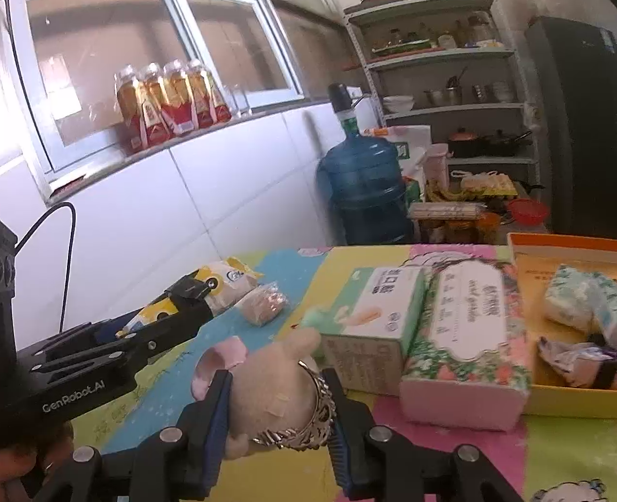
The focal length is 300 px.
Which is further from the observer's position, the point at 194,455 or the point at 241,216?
the point at 241,216

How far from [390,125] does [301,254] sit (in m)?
1.683

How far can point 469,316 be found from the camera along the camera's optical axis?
7.18 inches

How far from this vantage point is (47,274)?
0.307 metres

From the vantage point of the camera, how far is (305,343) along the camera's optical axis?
115mm

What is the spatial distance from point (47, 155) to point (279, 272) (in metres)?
0.479

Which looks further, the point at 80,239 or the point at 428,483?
the point at 80,239

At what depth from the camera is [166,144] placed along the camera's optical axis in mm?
509

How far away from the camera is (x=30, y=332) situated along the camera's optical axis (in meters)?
0.270

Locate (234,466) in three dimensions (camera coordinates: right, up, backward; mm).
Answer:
(-56, -169, -186)

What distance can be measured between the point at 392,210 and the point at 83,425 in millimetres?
1012

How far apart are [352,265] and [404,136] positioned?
1017mm

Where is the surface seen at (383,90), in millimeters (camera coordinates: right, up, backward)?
(575, 1203, -1940)

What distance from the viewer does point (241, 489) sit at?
0.165 meters

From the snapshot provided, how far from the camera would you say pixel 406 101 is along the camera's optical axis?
5.532 ft

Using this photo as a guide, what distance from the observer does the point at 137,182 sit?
45.6 cm

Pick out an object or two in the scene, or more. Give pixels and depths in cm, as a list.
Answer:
- plush toy (274, 392): 9.5 cm

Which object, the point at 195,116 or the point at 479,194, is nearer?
the point at 195,116
